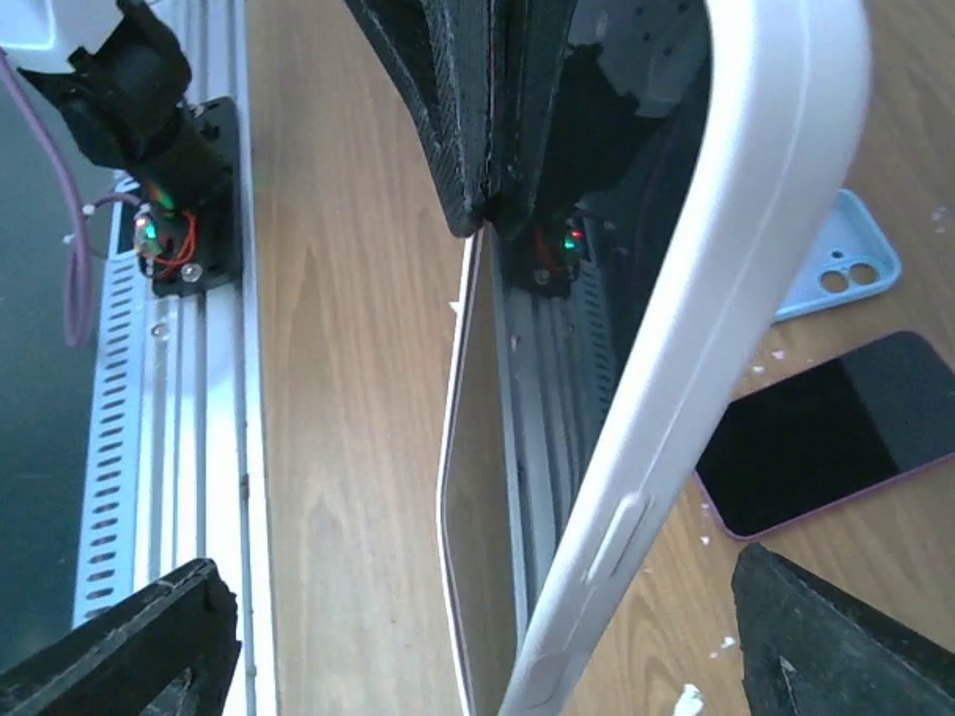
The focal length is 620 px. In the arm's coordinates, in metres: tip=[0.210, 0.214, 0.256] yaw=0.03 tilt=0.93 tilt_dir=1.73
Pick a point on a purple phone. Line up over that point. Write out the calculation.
Purple phone: at (883, 409)
Spot straight below the gripper: (569, 654)
Gap right in the picture ≈ 0.174 m
Gap up in the picture ≈ 0.115 m
Picture right, in the arm's axes = (cos(yaw), sin(yaw)) = (cos(0.03), sin(0.03)) = (1.000, 0.030)
Picture up, in the arm's axes = (-sin(yaw), cos(yaw)) = (-0.030, 1.000)
Move = gap right * picture right + gap up * picture up = 0.174 * (1.000, 0.030) + 0.115 * (-0.030, 1.000) = (0.171, 0.120) m
Goal = tip + move = (0.210, 0.214) + (0.171, 0.120) = (0.381, 0.334) m
Length of the move = sqrt(0.171^2 + 0.120^2) = 0.209 m
Lined up already (within 0.02 m)? 0.209 >= 0.02, so no
